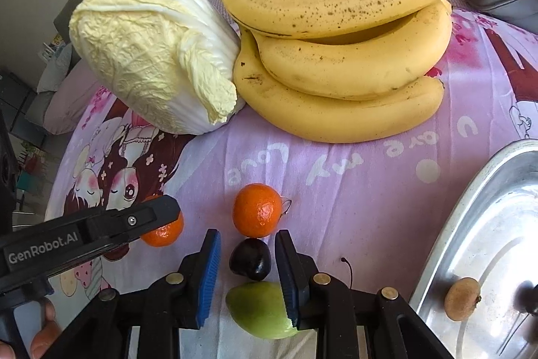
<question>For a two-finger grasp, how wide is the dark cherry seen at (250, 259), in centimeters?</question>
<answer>2.8 centimeters</answer>
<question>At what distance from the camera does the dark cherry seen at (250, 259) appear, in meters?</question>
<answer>0.142 meters</answer>
